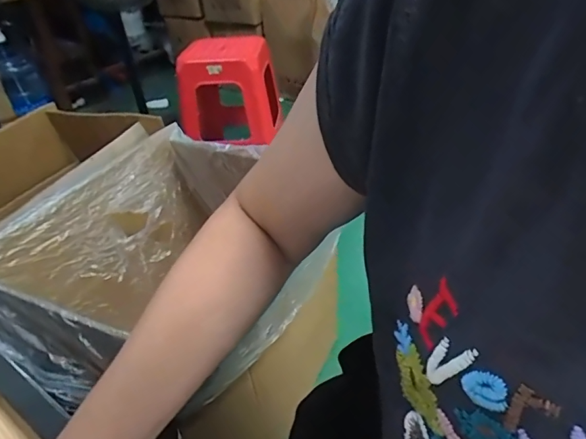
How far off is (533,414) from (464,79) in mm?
154

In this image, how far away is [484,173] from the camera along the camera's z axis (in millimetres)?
204

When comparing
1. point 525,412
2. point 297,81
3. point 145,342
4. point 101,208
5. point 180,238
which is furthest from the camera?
point 297,81

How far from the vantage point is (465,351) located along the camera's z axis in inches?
8.50

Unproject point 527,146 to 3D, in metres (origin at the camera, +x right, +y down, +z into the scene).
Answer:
(0.098, -0.031, 0.186)

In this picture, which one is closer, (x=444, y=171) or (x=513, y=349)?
(x=513, y=349)

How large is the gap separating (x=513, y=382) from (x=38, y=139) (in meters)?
1.16

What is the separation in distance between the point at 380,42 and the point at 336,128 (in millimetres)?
60

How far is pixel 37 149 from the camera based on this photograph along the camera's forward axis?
1094mm

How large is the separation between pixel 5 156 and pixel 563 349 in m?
1.18

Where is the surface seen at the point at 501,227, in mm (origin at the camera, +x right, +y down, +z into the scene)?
(93, 4, 199)

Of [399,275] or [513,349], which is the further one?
[399,275]

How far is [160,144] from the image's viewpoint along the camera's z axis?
897 millimetres

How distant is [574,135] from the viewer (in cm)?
17.2

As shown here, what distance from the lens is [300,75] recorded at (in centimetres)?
229.4

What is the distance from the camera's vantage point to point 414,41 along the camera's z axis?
0.722 feet

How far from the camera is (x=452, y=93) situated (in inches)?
8.47

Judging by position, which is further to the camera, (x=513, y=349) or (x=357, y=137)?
(x=357, y=137)

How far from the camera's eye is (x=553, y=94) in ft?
0.58

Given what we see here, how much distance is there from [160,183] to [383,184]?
707 millimetres

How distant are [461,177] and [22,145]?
1.11 m

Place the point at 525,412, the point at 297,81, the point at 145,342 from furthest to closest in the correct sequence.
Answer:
the point at 297,81, the point at 145,342, the point at 525,412

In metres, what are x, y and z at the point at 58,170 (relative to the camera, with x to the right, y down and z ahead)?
(-0.637, -0.133, 1.205)
